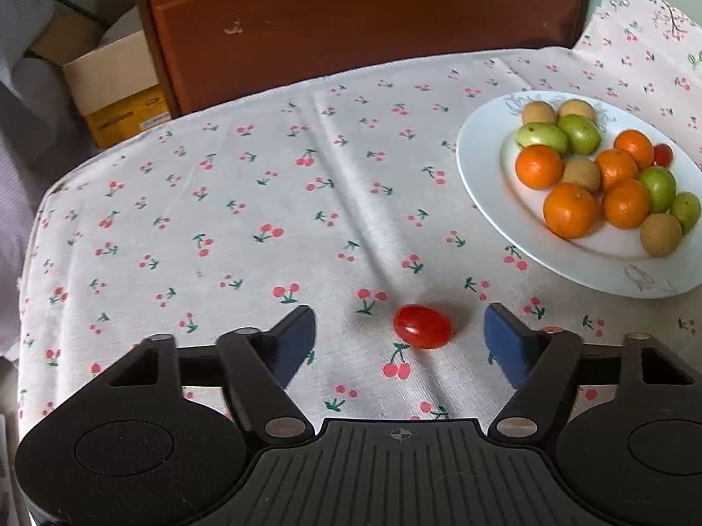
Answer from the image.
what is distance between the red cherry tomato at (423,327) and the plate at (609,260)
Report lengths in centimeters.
11.3 cm
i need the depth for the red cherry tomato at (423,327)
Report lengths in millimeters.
171 mm
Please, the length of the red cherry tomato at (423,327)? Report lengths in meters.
0.027 m
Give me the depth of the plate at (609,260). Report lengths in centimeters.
20.0 cm
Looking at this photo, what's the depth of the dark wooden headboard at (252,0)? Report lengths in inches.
10.2 in
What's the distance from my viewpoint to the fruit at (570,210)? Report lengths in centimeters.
20.4 cm
